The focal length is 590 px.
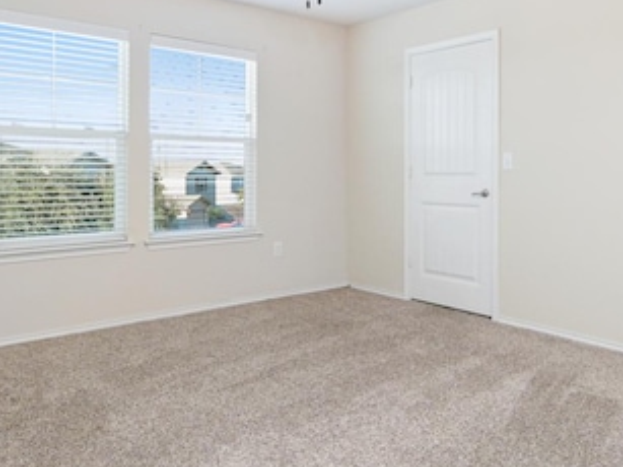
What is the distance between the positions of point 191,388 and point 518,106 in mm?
2742

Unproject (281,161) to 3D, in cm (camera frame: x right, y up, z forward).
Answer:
(-24, 63, 506)

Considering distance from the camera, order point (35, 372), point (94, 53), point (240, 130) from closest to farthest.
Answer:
point (35, 372) → point (94, 53) → point (240, 130)

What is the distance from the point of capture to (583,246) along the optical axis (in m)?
3.65

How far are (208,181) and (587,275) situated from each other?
2904mm

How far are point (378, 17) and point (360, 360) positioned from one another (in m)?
3.01

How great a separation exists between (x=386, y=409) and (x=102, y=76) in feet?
9.68

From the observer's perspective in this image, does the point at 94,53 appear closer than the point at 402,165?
Yes

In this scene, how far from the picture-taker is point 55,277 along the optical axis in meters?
4.12

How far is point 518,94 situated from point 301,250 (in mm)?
2315

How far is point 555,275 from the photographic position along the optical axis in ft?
12.6

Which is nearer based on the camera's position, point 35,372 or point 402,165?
point 35,372

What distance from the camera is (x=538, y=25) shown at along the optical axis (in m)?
3.74

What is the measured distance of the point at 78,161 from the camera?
4.15 m

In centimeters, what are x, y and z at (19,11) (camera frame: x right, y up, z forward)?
(-183, 142, 379)

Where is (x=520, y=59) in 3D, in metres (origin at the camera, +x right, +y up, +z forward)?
(1.47, 1.22, 3.88)

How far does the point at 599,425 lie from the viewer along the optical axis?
2.53 meters

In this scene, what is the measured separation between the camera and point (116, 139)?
4265 mm

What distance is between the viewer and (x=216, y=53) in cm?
464

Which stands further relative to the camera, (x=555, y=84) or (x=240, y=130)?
(x=240, y=130)

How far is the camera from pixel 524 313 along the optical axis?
4065mm

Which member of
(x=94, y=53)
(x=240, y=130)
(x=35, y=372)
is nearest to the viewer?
(x=35, y=372)

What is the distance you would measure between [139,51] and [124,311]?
6.07 ft
